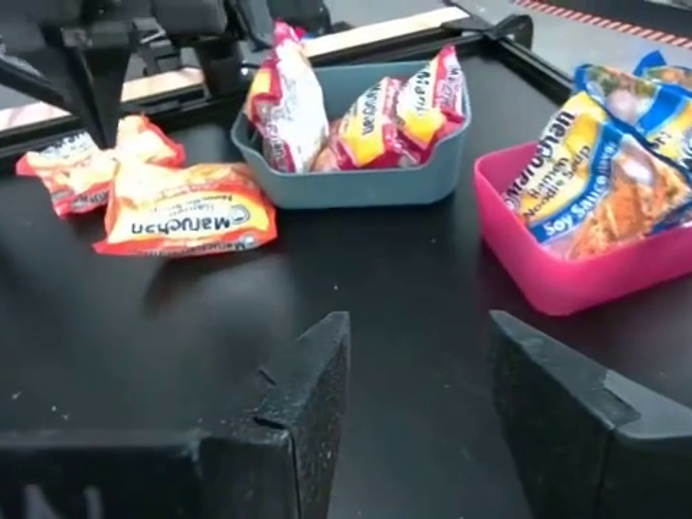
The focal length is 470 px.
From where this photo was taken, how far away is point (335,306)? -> Depth: 36.4 cm.
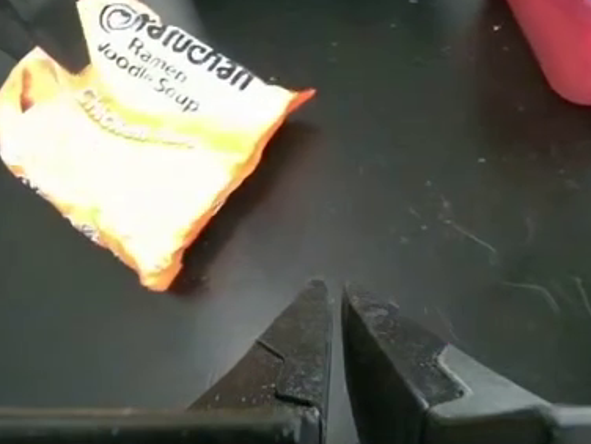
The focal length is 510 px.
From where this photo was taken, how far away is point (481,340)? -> Depth: 21.7 cm.
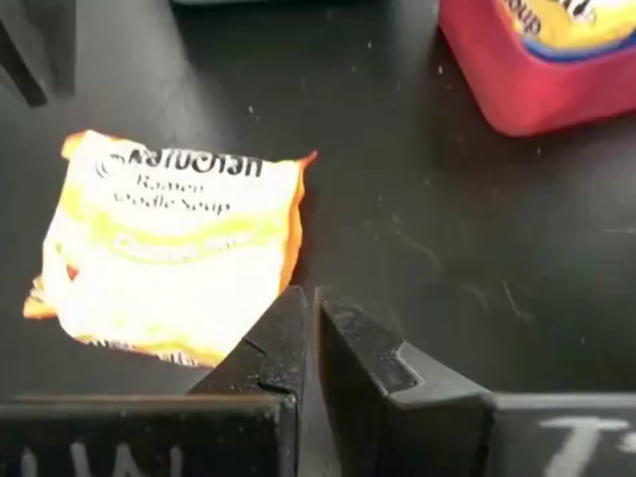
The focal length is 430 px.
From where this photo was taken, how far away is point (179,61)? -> Depth: 29.9 cm.
